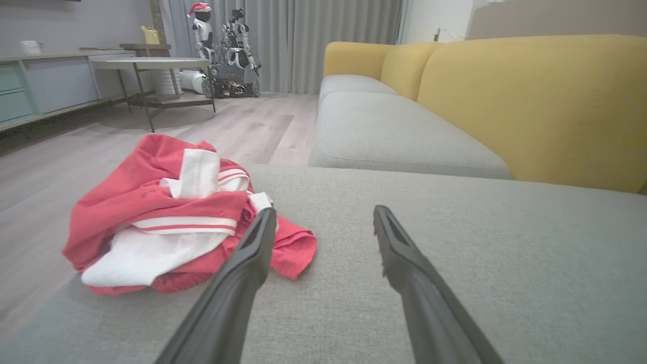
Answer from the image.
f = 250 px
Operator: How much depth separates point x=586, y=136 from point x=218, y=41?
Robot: 261.7 cm
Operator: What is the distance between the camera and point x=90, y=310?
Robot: 21.3 cm
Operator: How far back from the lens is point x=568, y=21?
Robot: 86.6 cm
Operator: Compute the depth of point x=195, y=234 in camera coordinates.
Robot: 23.1 cm
